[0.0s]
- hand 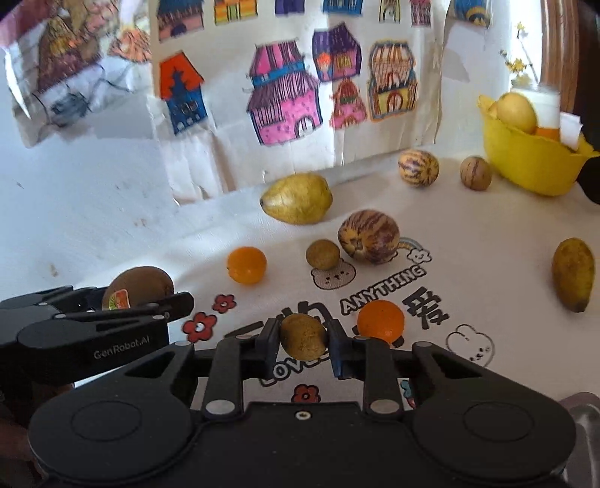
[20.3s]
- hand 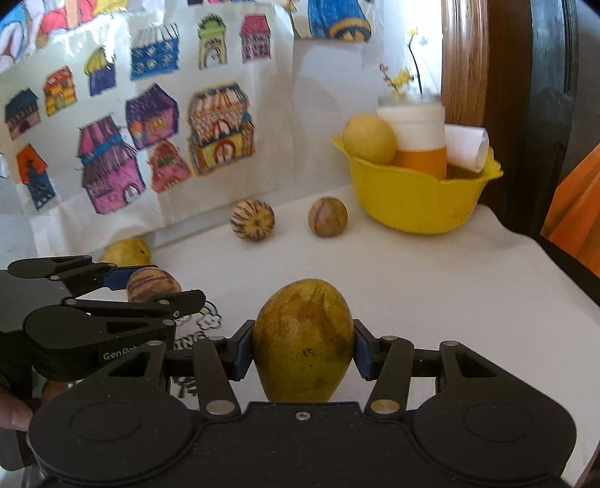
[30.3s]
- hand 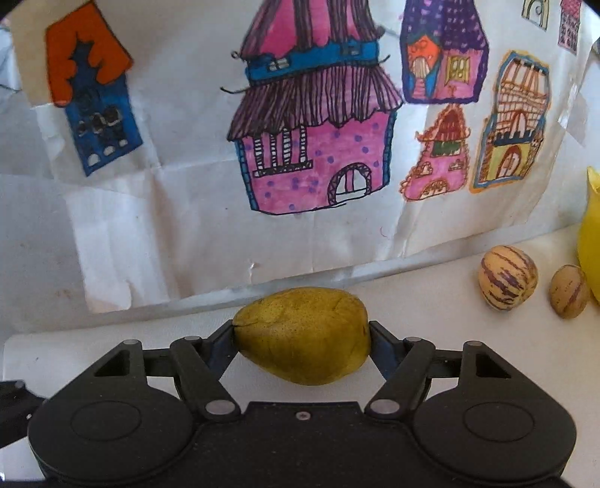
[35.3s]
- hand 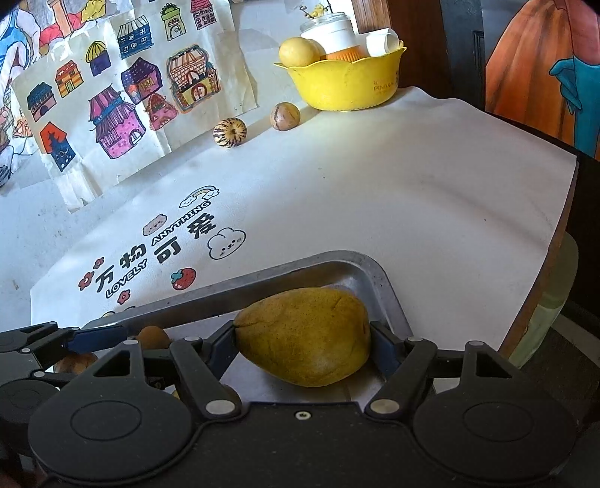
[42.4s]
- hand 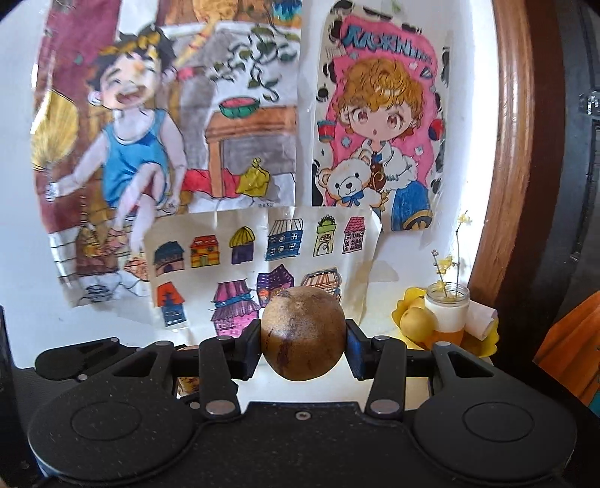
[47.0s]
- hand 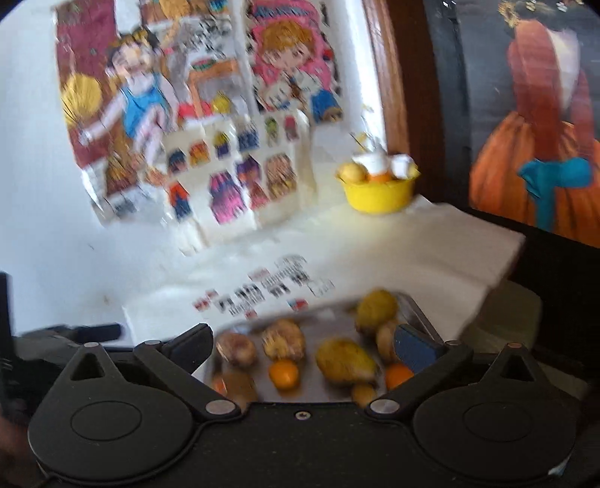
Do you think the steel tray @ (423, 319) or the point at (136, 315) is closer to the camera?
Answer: steel tray @ (423, 319)
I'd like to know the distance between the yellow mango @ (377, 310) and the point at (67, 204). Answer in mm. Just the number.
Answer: 568
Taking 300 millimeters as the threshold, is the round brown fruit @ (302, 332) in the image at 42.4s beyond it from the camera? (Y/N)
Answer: N
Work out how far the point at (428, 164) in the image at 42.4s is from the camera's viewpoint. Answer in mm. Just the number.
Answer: 438
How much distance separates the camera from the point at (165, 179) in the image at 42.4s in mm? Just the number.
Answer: 313
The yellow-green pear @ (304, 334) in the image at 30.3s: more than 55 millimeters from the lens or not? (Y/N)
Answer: Y
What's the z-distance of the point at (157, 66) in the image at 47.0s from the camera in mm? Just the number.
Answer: 392
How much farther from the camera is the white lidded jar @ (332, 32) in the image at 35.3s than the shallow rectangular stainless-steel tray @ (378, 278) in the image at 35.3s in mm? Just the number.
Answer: 134
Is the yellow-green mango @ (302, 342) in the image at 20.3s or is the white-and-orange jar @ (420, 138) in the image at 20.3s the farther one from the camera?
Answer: white-and-orange jar
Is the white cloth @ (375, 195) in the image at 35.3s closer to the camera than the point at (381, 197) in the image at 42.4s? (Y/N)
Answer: Y
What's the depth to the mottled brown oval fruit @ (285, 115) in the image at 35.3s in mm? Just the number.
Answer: 390
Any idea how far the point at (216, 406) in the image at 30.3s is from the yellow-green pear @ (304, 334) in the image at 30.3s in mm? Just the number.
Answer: 60
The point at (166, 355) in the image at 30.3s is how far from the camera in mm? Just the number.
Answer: 85
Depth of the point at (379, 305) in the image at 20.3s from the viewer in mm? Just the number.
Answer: 251
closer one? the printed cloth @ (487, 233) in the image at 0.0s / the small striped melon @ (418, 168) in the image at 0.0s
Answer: printed cloth
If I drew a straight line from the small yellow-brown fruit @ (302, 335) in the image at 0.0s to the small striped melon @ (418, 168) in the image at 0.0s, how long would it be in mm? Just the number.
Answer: 265
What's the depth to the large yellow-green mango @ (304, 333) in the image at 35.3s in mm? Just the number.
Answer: 112
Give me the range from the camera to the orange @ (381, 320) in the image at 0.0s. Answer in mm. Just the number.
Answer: 183
